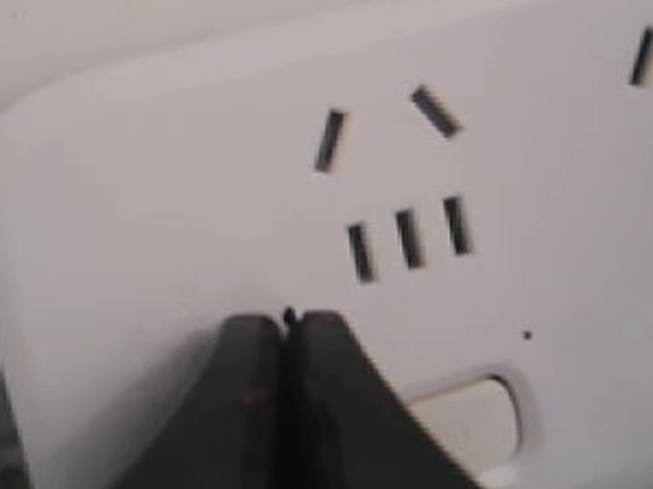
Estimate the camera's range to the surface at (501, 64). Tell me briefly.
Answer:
The surface at (501, 64) sits about 13.2 cm away.
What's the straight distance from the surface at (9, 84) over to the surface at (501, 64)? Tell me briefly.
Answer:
I'd say 6.4 cm.
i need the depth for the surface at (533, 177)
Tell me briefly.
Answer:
The depth is 13.5 cm.
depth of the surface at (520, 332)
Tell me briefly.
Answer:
13.7 cm or so.
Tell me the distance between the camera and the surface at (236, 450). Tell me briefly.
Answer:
It's roughly 8.7 cm from the lens.
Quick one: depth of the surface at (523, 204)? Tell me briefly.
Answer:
Around 13.5 cm.
